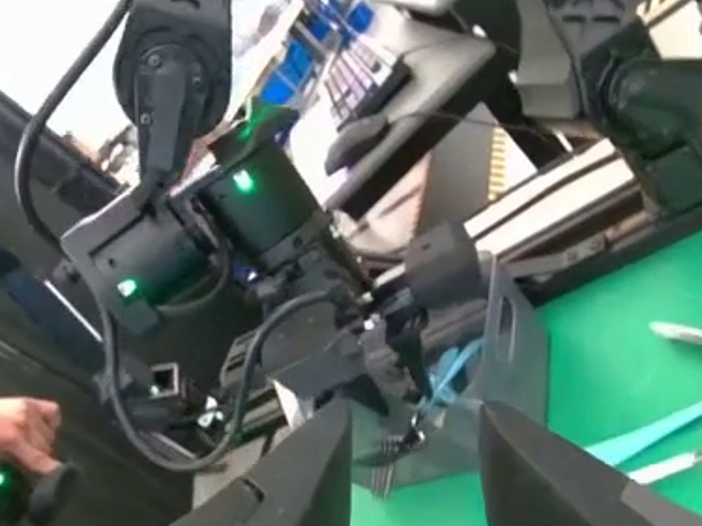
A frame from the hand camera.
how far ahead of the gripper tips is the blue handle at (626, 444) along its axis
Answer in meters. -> 0.213m
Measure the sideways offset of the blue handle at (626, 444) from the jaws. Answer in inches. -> right 5.8in
